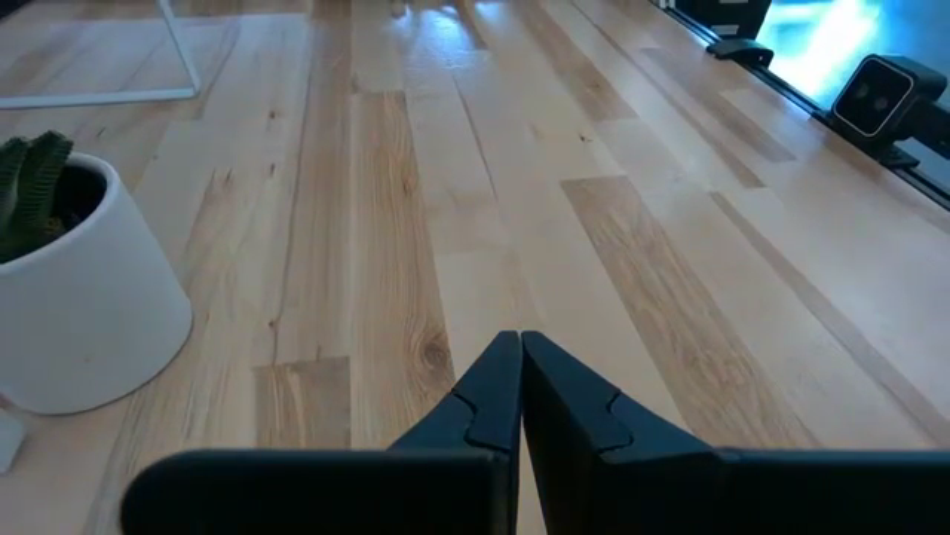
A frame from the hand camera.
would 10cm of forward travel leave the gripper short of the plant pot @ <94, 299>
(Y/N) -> N
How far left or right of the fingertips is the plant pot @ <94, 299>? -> left 147mm
